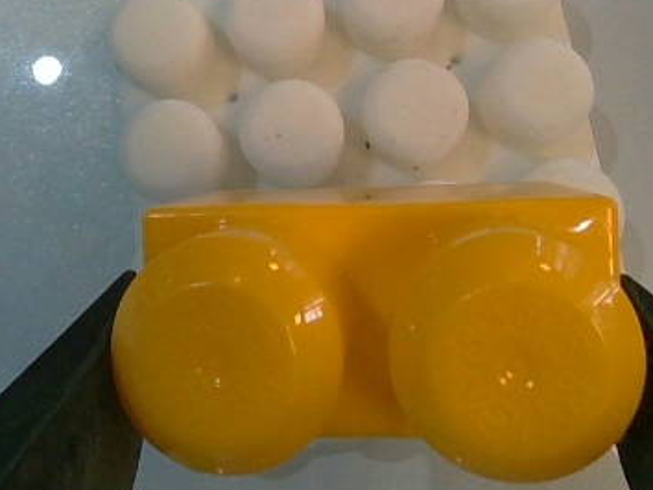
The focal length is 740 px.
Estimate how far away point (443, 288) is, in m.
0.077
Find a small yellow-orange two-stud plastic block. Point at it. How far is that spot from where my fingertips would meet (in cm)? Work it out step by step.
Where the fingertips would meet: pixel (371, 300), depth ≈ 10.2 cm
Small yellow-orange two-stud plastic block: pixel (458, 317), depth ≈ 7.5 cm
Forward = object depth - fingertip depth = 7.5 - 10.2 = -2.7 cm
Right of the fingertips ≈ 0.7 cm
Down from the fingertips ≈ -0.4 cm
Straight-line distance = √(forward² + right² + down²) = √((-2.7)² + 0.7² + (-0.4)²) = 2.8 cm
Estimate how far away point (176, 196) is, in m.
0.178
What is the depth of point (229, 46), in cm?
19.2
